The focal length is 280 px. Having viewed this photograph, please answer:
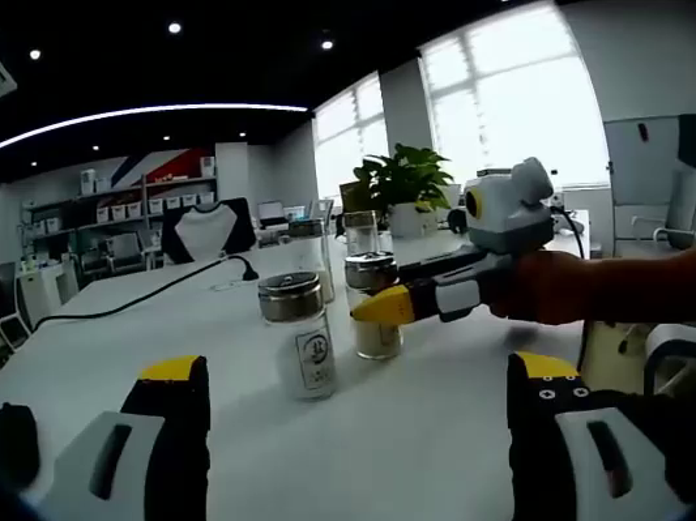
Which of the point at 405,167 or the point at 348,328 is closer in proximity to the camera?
the point at 348,328

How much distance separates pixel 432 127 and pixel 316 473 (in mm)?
2939

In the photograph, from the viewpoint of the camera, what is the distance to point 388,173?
101.9 centimetres

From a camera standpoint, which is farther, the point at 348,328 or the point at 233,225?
the point at 233,225

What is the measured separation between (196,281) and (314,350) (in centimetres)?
58.0

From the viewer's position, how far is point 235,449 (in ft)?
0.42

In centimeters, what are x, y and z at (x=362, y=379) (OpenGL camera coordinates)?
(1.1, -9.5, -20.4)

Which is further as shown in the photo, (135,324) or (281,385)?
(135,324)

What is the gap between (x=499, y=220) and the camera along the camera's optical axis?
18.5 centimetres

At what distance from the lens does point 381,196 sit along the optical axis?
104.7cm

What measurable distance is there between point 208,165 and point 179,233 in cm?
406.0

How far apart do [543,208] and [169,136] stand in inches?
223.11

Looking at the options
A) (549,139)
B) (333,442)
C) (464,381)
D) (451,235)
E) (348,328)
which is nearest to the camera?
(333,442)

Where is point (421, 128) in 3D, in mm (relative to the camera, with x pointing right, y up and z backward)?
(769, 1388, -2594)

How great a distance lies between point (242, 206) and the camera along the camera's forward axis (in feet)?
3.99

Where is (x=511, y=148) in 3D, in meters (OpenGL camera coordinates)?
(1.423, 0.958, -1.942)

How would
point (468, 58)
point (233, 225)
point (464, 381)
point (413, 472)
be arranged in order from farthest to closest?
1. point (468, 58)
2. point (233, 225)
3. point (464, 381)
4. point (413, 472)

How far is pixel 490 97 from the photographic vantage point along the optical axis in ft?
6.38

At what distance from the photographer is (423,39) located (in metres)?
2.21

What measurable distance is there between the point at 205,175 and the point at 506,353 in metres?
5.21

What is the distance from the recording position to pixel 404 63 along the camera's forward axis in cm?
251.6

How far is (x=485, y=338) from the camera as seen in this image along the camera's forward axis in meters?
0.23

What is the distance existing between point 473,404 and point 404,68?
3.35m
